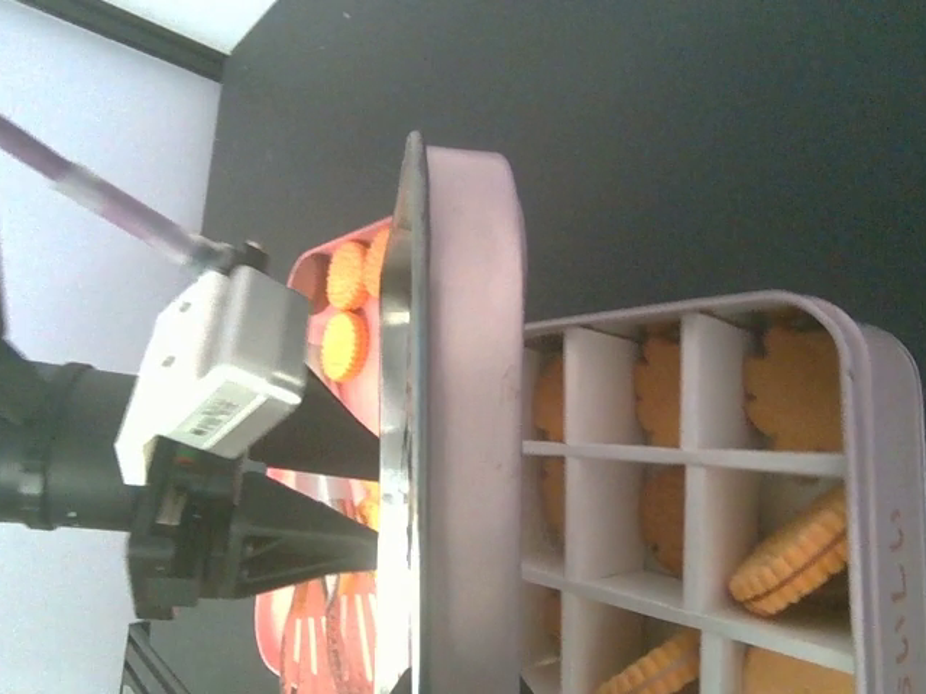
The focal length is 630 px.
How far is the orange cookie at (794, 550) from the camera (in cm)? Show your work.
True span ≈ 1.8 cm
Opposite edges: (778, 529), (822, 585)
Apparent span = √((822 − 778)² + (585 − 529)²) = 71 px
Distance = focal length × true span ÷ apparent span = 630 × 1.8 ÷ 71 = 16.0 cm
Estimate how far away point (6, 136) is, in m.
0.172
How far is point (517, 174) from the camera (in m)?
0.333
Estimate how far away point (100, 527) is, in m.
0.209
